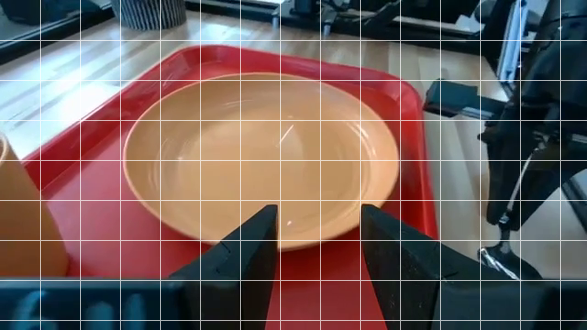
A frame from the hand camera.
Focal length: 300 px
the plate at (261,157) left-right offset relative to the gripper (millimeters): 46 left
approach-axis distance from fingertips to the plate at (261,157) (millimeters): 200
